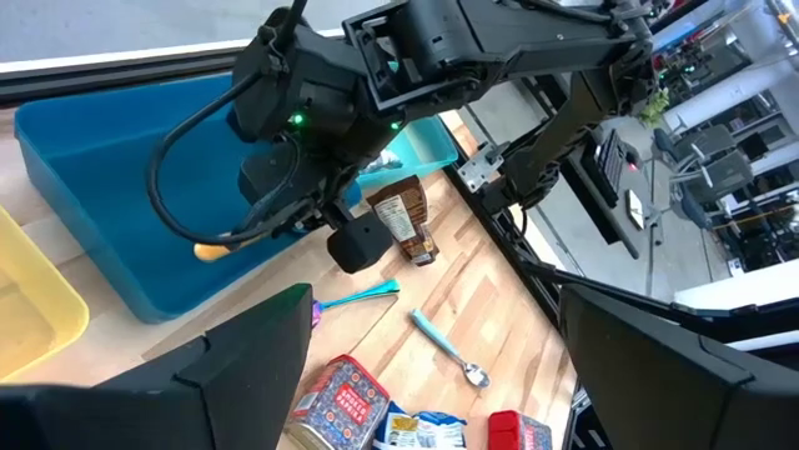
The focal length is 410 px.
For the next grasp on the yellow bin at (43, 306), shift left or shift right?
a. left
b. right
Answer:
a.
How much more forward travel do the fingers need to be level with the yellow bin at (43, 306)?
a. 265 mm
b. 154 mm
c. 90 mm
d. 456 mm
Answer:
b.
What forward advance puts the fingertips level with the handle at (426, 325)?
a. 223 mm
b. 942 mm
c. 583 mm
d. 361 mm
Answer:
d.
